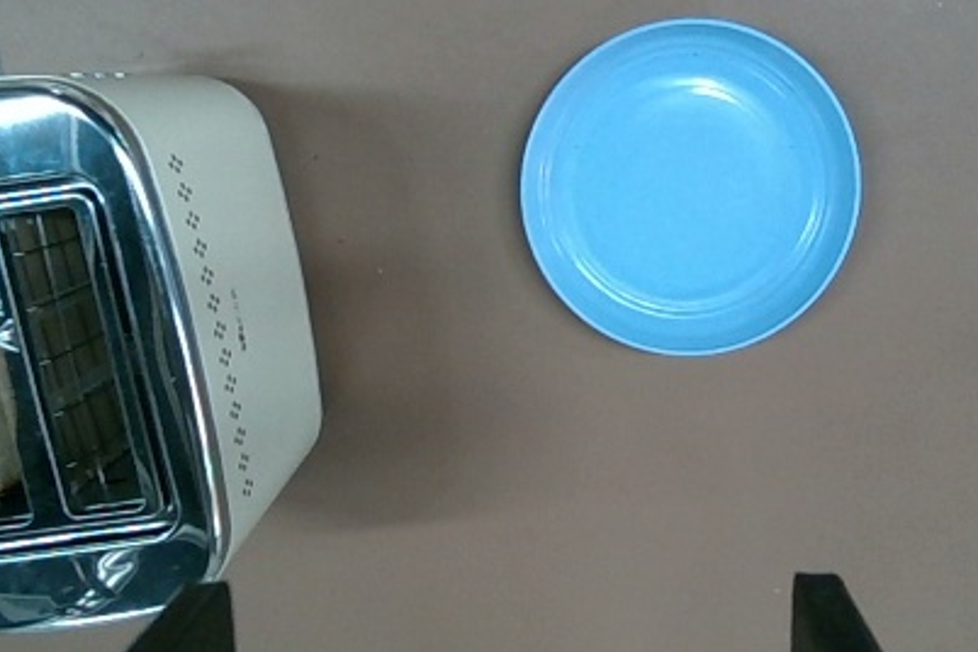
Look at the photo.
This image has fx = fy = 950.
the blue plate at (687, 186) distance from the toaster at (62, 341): 340 millimetres
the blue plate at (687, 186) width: 201 millimetres
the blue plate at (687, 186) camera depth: 567 millimetres
